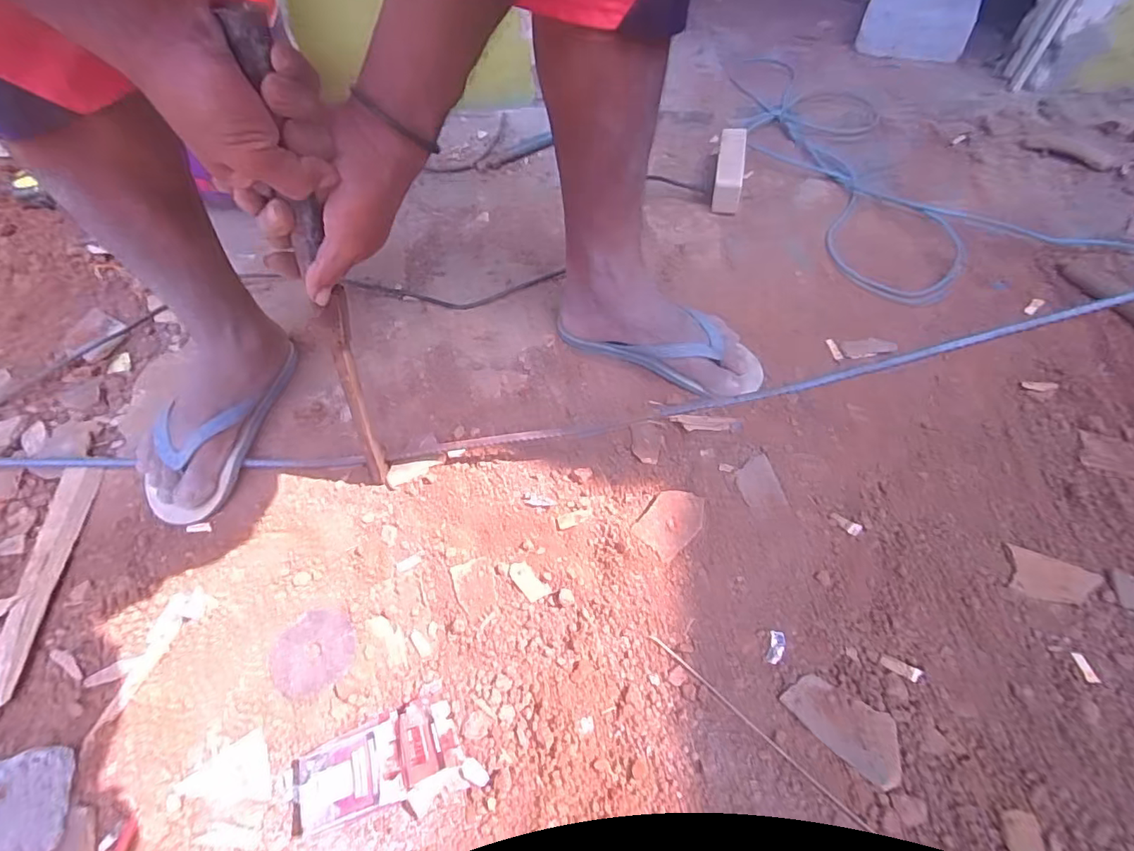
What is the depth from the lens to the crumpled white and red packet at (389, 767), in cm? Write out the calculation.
Edge pixels: (292, 835), (465, 752)
Real size across the view ≈ 15.7 cm
Size in pixels = √((465 - 292)² + (835 - 752)²) = 192 px
Focal length ≈ 530 px
Depth = focal length · real size / size in pixels = 530 · 15.7 / 192 = 43.3 cm
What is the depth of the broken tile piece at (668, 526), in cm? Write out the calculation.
Edge pixels: (700, 496), (652, 550)
Real size across the view ≈ 7.2 cm
Size in pixels = √((700 - 652)² + (550 - 496)²) = 72 px
Depth = focal length · real size / size in pixels = 530 · 7.2 / 72 = 53.0 cm
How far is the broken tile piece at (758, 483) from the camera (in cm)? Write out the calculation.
Edge pixels: (754, 455), (781, 510)
Real size across the view ≈ 6.6 cm
Size in pixels = √((781 - 754)² + (510 - 455)²) = 61 px
Depth = focal length · real size / size in pixels = 530 · 6.6 / 61 = 57.3 cm
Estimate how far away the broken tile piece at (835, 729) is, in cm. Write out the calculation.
Edge pixels: (788, 687), (901, 782)
Real size across the view ≈ 11.9 cm
Size in pixels = √((901 - 788)² + (782 - 687)²) = 148 px
Depth = focal length · real size / size in pixels = 530 · 11.9 / 148 = 42.6 cm
